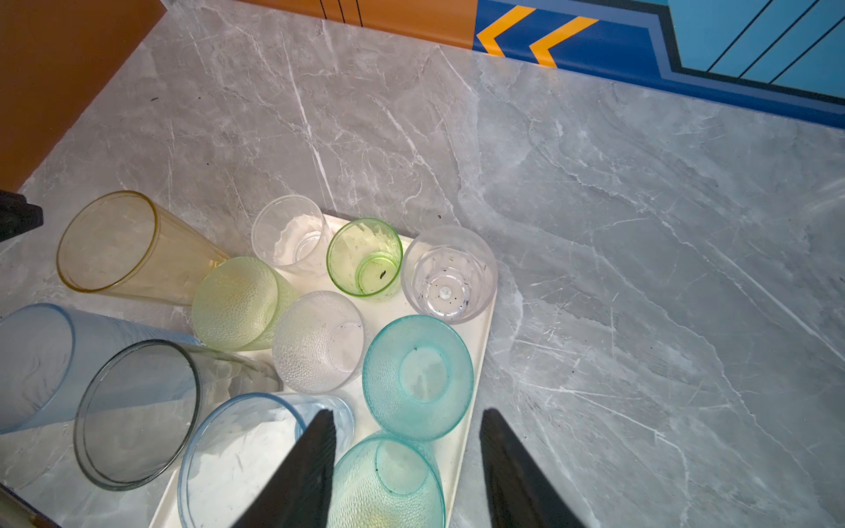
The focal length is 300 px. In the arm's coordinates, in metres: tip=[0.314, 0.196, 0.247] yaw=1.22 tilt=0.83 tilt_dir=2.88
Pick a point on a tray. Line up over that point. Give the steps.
Tray: pixel (380, 312)
Where the gripper would land: (425, 396)
Gap right in the image ≈ -0.055 m
Gap up in the image ≈ 0.076 m
Image right, in the arm's axes = (cos(yaw), sin(yaw)) = (cos(1.22), sin(1.22)) = (0.344, 0.939)
Image up, in the arm's axes = (-sin(yaw), cos(yaw)) = (-0.939, 0.344)
Move = gap right × image right + gap up × image up = -0.055 × (0.344, 0.939) + 0.076 × (-0.939, 0.344) = (-0.090, -0.026) m
Goal = tip + move = (0.314, 0.196) + (-0.090, -0.026) = (0.224, 0.170) m
Distance to move = √((-0.090)² + (-0.026)²) = 0.094 m
Lined up already (within 0.02 m)? 0.094 ≥ 0.02, so no
